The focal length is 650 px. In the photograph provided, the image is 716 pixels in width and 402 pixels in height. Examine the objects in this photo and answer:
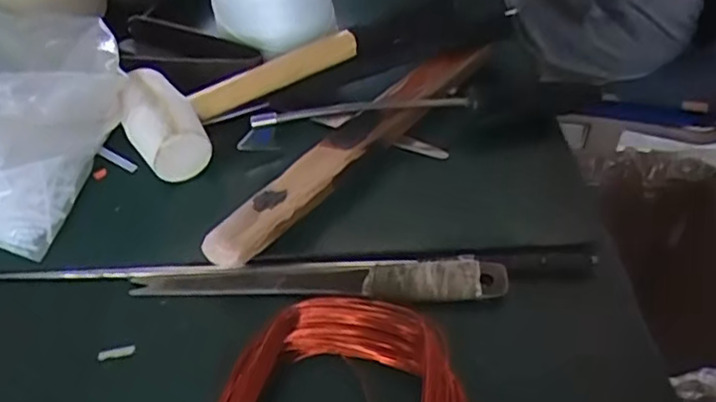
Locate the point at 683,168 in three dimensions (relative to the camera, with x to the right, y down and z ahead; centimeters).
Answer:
(45.3, -4.5, 90.0)

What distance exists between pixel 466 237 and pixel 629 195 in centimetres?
47.8

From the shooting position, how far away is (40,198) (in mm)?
400

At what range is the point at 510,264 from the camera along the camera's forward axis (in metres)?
0.375

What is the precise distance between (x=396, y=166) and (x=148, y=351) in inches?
8.35

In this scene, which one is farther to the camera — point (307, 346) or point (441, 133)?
point (441, 133)

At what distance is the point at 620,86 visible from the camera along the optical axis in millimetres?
1030

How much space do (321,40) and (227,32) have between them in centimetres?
9.6

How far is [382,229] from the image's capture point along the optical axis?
1.822 ft

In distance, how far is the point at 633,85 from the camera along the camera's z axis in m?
1.031

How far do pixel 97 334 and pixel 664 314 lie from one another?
0.993m

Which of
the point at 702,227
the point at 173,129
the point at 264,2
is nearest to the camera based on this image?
the point at 173,129

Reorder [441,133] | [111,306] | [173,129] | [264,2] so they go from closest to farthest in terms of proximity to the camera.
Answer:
[111,306]
[173,129]
[441,133]
[264,2]

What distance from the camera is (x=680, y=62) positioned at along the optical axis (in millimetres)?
1053

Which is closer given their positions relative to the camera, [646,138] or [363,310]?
[363,310]

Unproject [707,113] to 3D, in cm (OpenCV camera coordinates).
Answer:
(56.1, -14.0, 104.1)

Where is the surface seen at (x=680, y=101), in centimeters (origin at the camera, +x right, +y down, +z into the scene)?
(53.2, -16.5, 106.9)

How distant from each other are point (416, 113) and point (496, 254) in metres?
0.123

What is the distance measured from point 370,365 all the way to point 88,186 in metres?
0.232

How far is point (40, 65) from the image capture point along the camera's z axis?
1.450 ft

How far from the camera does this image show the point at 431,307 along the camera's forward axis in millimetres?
359

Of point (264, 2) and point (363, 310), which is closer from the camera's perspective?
point (363, 310)

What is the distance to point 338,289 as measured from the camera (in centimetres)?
36.4
